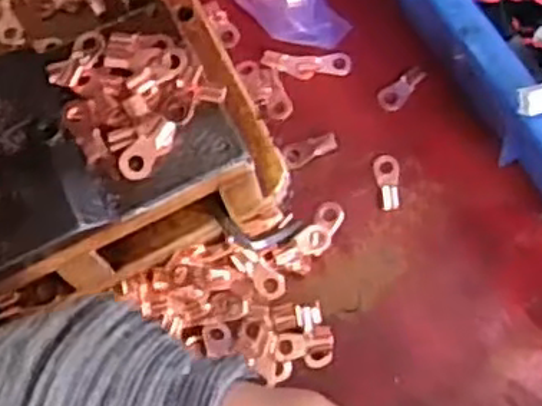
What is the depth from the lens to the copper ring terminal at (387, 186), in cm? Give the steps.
Edge pixels: (382, 154), (395, 210)
Physical span parallel to the image plane: about 2.5 cm
Span in pixels = sqrt((395 - 382)^2 + (210 - 154)^2) = 57 px
Focal length: about 860 px
Distance from the camera = focal length * physical span / span in pixels = 860 * 2.5 / 57 = 37.7 cm
